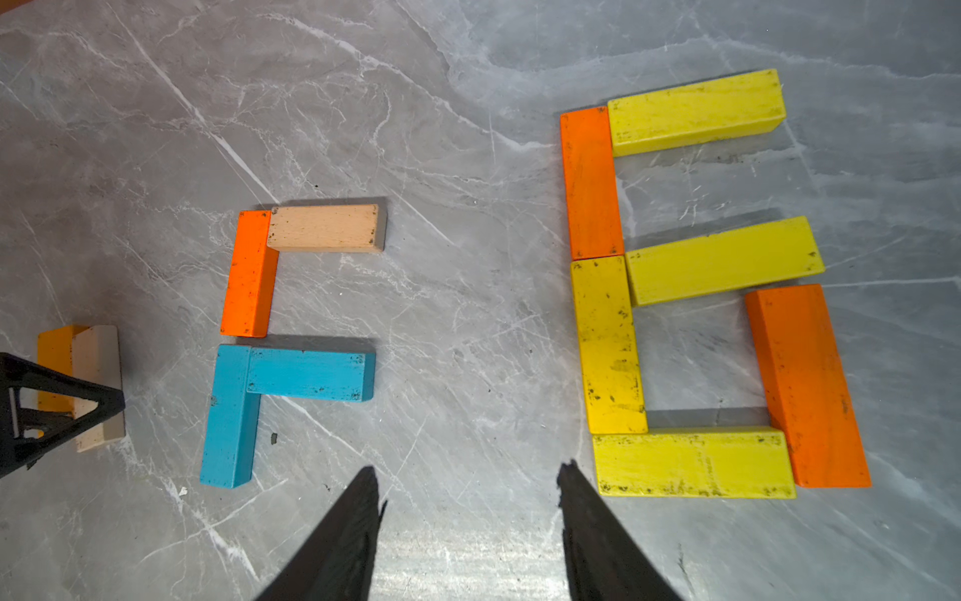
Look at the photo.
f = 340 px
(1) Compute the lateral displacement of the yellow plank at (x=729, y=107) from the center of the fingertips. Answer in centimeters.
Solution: 14.6 cm right or so.
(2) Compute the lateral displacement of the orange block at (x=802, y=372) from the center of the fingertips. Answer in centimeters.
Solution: 16.3 cm right or so.
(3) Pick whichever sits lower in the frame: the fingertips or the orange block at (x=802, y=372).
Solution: In the frame, the fingertips appear lower than the orange block at (x=802, y=372).
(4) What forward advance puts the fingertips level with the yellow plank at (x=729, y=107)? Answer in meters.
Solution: It's 0.154 m.
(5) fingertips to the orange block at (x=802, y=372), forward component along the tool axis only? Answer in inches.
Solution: It's 2.8 in.
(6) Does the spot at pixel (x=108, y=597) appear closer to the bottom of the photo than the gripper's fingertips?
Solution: Yes.
